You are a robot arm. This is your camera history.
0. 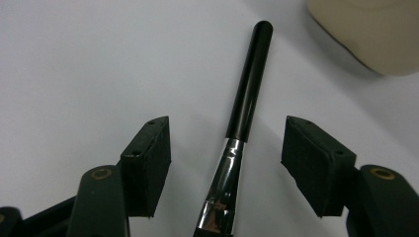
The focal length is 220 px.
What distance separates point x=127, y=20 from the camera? 13.6 centimetres
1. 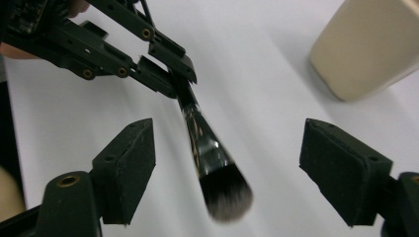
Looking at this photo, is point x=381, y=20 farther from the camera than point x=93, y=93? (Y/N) N
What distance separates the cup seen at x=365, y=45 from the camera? 18.1 centimetres
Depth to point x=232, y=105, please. 22.8 centimetres
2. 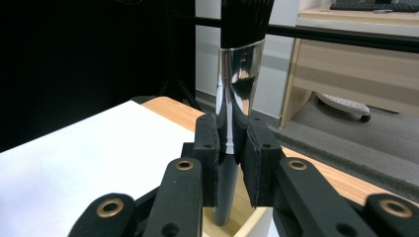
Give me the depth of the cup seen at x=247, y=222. 15.1 centimetres
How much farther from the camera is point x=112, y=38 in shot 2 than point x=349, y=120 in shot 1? 84.4 centimetres
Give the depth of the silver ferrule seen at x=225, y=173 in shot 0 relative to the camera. 10.7 centimetres
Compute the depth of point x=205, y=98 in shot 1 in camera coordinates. 22.8 centimetres
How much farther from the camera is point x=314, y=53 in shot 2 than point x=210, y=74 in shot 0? 103.9 centimetres
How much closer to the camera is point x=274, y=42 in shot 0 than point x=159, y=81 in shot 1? 2.4 centimetres
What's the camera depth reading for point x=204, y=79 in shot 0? 12.7 centimetres
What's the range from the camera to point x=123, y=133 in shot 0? 11.9 centimetres
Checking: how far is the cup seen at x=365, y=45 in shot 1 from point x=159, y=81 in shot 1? 17.4 centimetres
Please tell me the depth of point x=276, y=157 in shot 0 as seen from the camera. 11.6 centimetres
